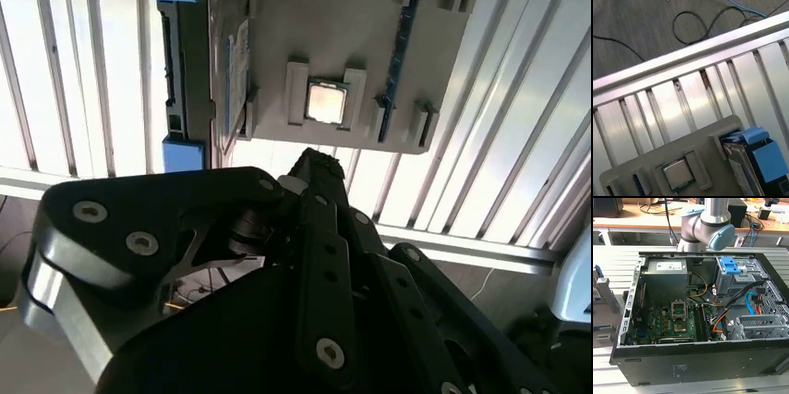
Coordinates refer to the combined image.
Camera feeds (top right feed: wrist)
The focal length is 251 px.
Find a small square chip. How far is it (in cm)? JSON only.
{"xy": [678, 174], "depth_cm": 32.8}
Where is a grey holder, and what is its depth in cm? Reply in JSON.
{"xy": [694, 145], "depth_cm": 33.5}
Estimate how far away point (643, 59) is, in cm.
120.0
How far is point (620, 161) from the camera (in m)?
0.346
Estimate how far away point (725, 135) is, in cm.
31.4
